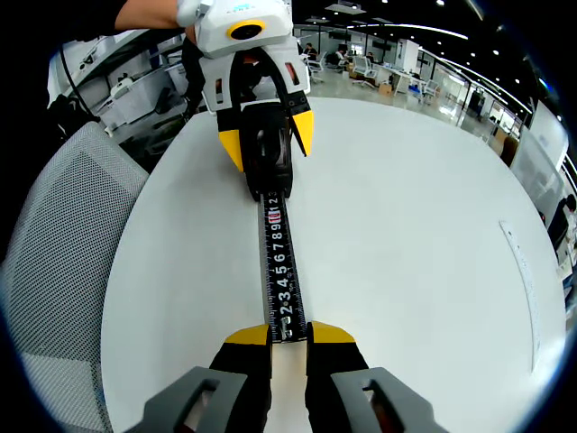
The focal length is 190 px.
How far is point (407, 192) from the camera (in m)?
0.197
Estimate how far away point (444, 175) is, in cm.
22.1
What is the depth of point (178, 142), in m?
0.300
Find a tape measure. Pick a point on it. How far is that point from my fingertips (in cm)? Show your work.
Where the fingertips would meet: at (295, 317), depth ≈ 12.5 cm
Tape measure: at (287, 322), depth ≈ 10.8 cm
Forward = object depth − fingertip depth = 10.8 − 12.5 = -1.7 cm
Right of the fingertips ≈ -0.6 cm
Down from the fingertips ≈ -0.5 cm
Total distance = √(forward² + right² + down²) = √((-1.7)² + (-0.6)² + (-0.5)²) = 1.9 cm
